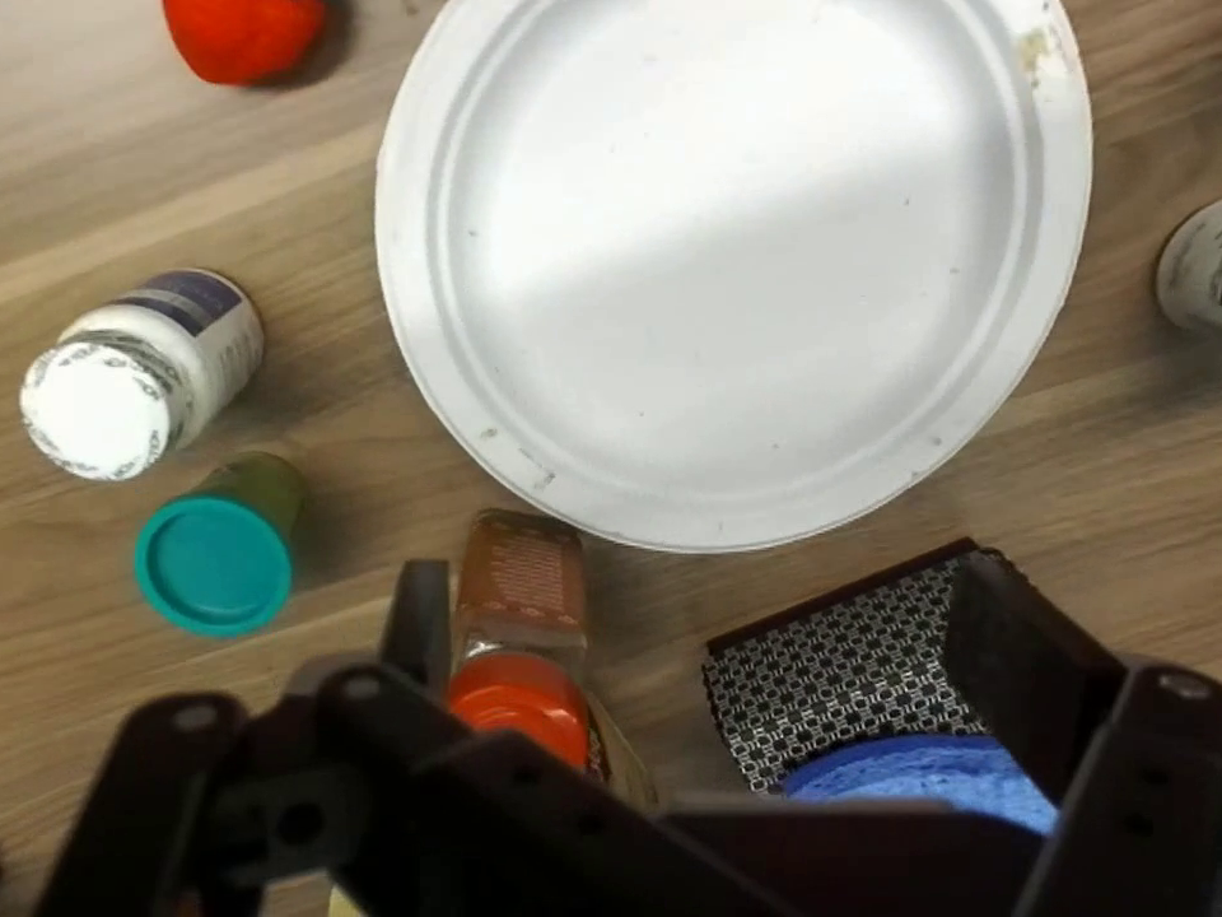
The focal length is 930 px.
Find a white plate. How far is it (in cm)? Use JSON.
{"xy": [724, 496], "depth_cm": 33.3}
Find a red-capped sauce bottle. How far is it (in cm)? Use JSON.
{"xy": [522, 587], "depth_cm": 29.8}
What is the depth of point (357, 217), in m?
0.309
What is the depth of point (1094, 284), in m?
0.313
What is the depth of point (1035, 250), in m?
0.290
